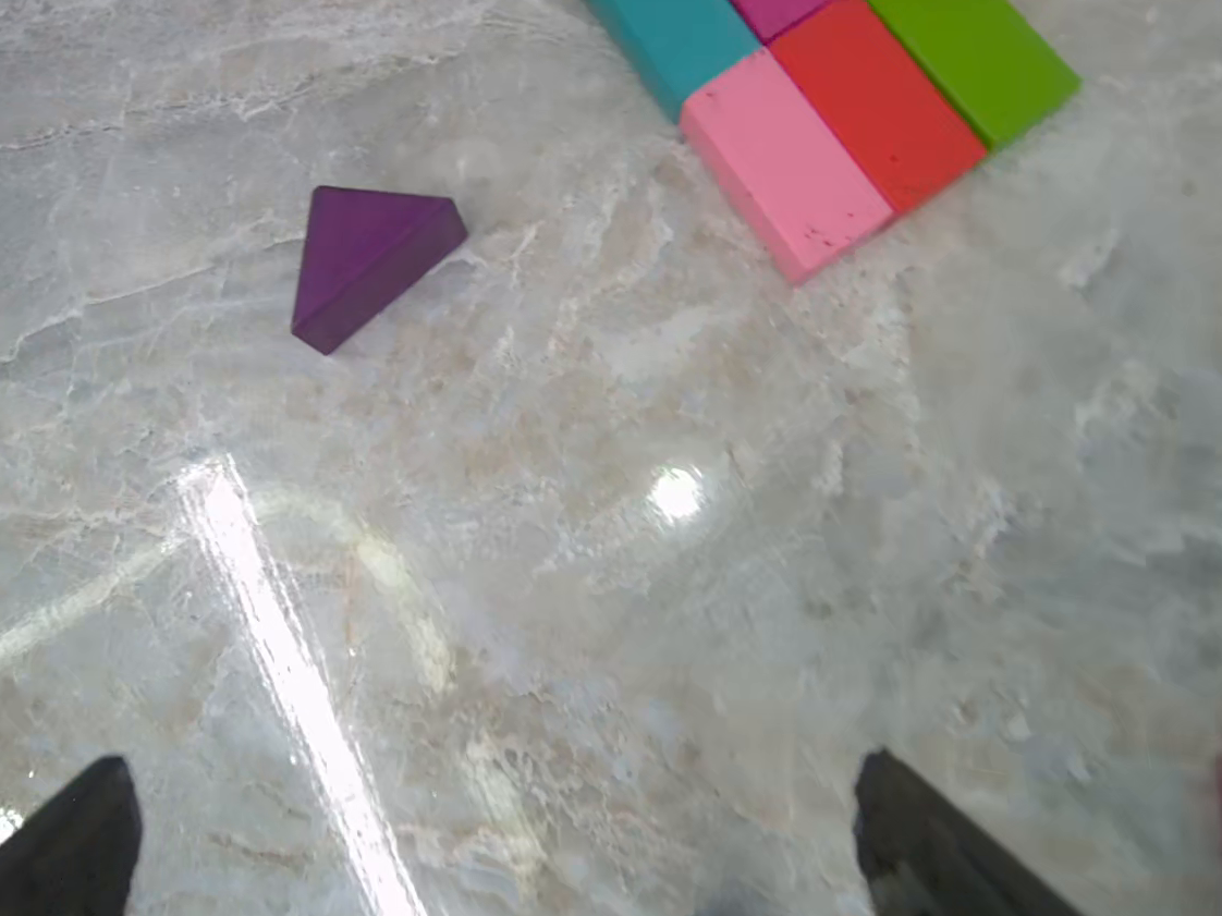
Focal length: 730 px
Looking at this picture, how long is the pink brick at x=804, y=197?
=> about 6.0 centimetres
